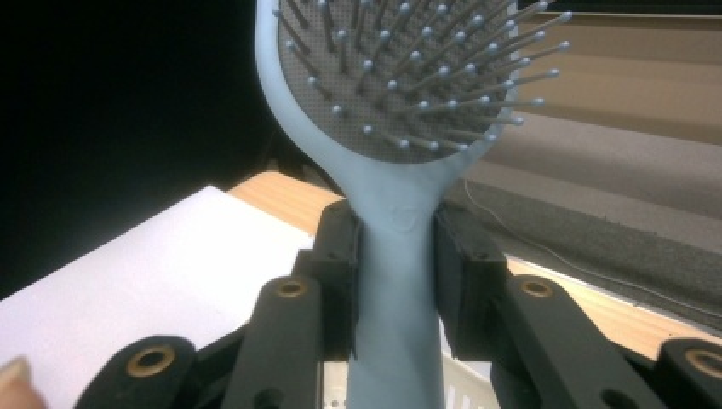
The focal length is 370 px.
Input: what is distance of the surface at x=424, y=45 to the camera
[a] 14 cm
[b] 24 cm
[c] 9 cm
Output: [c]
Input: Which is the more distant of the surface at x=641, y=97 and the surface at x=34, y=258?
[a] the surface at x=641, y=97
[b] the surface at x=34, y=258
Output: [a]
Input: How far does the surface at x=641, y=97 sit from the surface at x=366, y=142?
[a] 77 cm
[b] 147 cm
[c] 21 cm
[d] 40 cm
Output: [b]
Input: Could you estimate how far the surface at x=366, y=142 is from the camera?
[a] 9 cm
[b] 14 cm
Output: [a]
